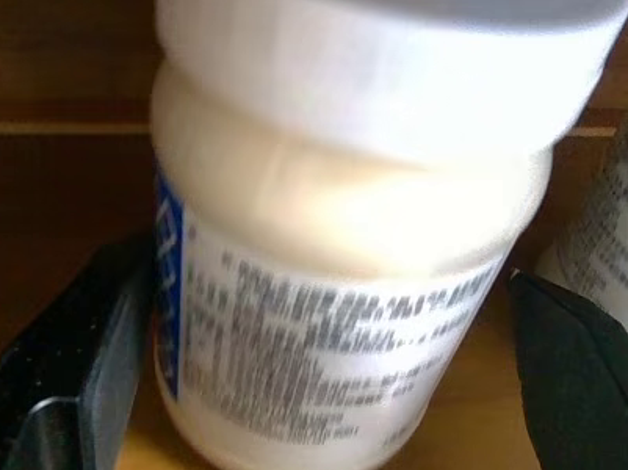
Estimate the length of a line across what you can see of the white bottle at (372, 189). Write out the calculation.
Physical size ≈ 5.1 cm
Endpoints: (155, 91), (506, 250)
Size in the image = √((506 - 155)² + (250 - 91)²) = 385 px
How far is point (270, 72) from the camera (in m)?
0.064
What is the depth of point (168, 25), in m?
0.072
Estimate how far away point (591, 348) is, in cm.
8.3
